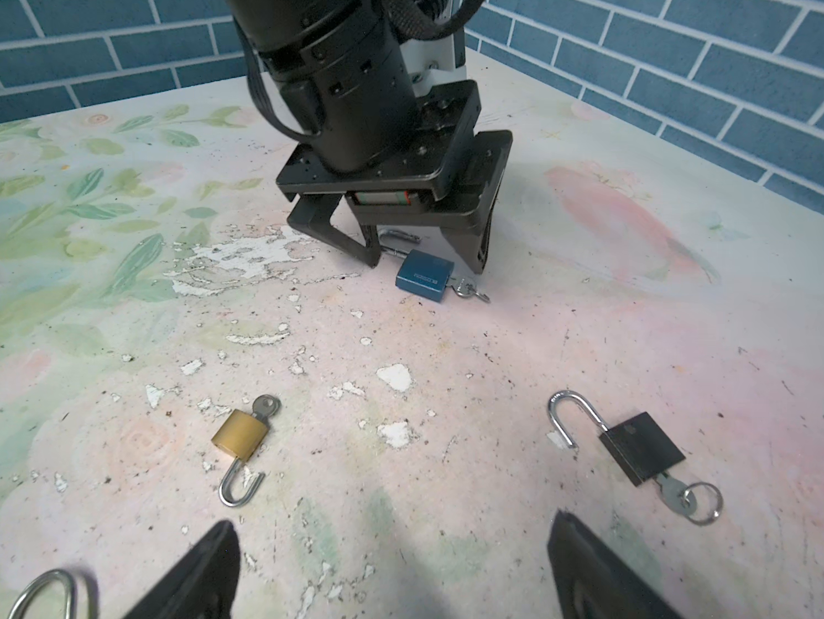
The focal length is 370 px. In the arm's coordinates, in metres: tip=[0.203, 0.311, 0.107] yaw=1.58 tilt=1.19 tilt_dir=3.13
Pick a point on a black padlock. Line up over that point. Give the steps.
Black padlock: pixel (636, 440)
Where the gripper would land: (376, 596)
Gap right in the picture ≈ 0.141 m
Gap up in the picture ≈ 0.064 m
Picture right, in the arm's axes = (cos(yaw), sin(yaw)) = (cos(1.58), sin(1.58)) = (-0.009, 1.000)
Picture up, in the arm's axes = (-sin(yaw), cos(yaw)) = (-1.000, -0.009)
Move = gap right × picture right + gap up × picture up = 0.141 × (-0.009, 1.000) + 0.064 × (-1.000, -0.009) = (-0.065, 0.140) m
Goal = tip + move = (0.203, 0.311) + (-0.065, 0.140) = (0.138, 0.451) m
Length of the move = √((-0.065)² + 0.140²) = 0.154 m
Lined up before moving (within 0.02 m)? 0.154 ≥ 0.02, so no
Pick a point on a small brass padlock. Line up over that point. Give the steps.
Small brass padlock: pixel (238, 438)
Where the gripper would land: (376, 596)
Gap right in the picture ≈ -0.073 m
Gap up in the picture ≈ 0.063 m
Picture right, in the arm's axes = (cos(yaw), sin(yaw)) = (cos(1.58), sin(1.58)) = (-0.009, 1.000)
Picture up, in the arm's axes = (-sin(yaw), cos(yaw)) = (-1.000, -0.009)
Move = gap right × picture right + gap up × picture up = -0.073 × (-0.009, 1.000) + 0.063 × (-1.000, -0.009) = (-0.062, -0.074) m
Goal = tip + move = (0.203, 0.311) + (-0.062, -0.074) = (0.141, 0.237) m
Length of the move = √((-0.062)² + (-0.074)²) = 0.097 m
Lined up before moving (within 0.02 m)? 0.097 ≥ 0.02, so no
